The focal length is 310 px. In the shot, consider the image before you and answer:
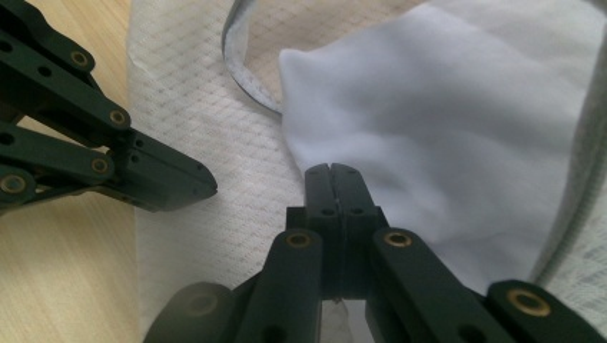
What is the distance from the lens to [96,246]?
144mm

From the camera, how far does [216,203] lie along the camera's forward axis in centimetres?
14.5

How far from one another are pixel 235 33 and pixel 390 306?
141 mm

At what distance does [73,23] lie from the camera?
0.595 ft

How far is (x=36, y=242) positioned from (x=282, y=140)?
0.125 metres

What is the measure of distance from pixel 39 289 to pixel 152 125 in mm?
89

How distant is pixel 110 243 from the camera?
145mm

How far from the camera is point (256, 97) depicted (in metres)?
0.157

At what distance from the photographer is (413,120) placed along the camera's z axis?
0.140m

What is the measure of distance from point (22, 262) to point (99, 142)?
0.084 m

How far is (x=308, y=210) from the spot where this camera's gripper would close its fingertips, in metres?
0.032

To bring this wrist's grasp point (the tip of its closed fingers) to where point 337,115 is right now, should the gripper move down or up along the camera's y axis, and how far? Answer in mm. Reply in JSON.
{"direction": "up", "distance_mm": 33}

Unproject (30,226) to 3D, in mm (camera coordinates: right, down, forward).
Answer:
(-130, 27, 148)

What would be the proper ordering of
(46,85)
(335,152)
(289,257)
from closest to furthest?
(289,257)
(46,85)
(335,152)

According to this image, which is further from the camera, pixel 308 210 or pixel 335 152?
pixel 335 152

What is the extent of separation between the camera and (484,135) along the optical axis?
129mm

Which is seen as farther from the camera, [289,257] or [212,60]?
[212,60]

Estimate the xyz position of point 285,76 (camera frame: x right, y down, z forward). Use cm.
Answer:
(-0.8, -4.5, 14.7)

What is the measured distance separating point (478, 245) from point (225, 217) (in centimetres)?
11.0

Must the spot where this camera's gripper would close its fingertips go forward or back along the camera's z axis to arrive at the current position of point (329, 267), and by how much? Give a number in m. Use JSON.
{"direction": "back", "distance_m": 0.033}

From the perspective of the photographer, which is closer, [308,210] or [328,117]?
[308,210]

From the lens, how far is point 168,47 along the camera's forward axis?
0.161 metres

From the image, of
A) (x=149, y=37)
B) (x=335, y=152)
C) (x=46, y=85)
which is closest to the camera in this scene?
(x=46, y=85)

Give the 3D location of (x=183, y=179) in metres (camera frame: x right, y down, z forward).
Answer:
(-0.047, 0.003, 0.123)

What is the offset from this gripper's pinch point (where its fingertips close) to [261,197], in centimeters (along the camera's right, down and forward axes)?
(-2.8, 0.6, 3.2)

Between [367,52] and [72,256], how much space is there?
0.546 ft

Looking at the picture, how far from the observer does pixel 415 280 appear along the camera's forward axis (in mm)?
57
